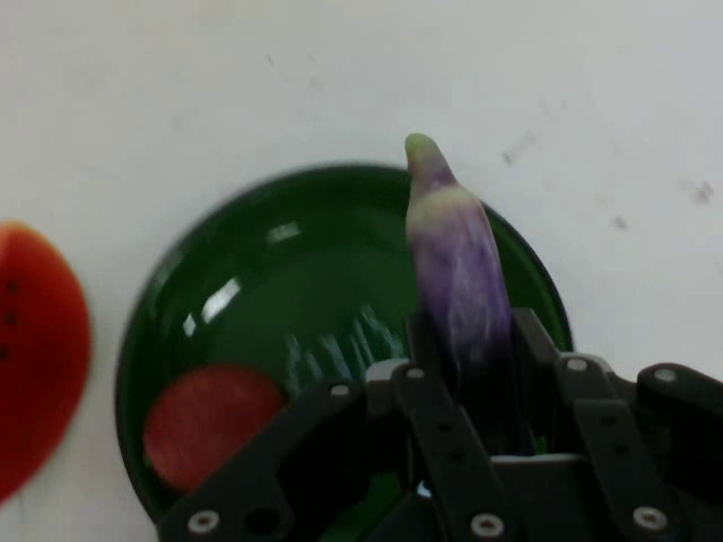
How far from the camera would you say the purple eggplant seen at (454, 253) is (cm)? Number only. 17.5
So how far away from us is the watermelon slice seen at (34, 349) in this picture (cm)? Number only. 32.8
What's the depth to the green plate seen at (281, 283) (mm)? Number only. 358
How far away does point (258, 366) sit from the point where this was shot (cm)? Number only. 34.6
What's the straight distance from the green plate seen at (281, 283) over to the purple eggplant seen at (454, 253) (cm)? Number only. 19.5
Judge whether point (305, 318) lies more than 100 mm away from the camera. Yes.
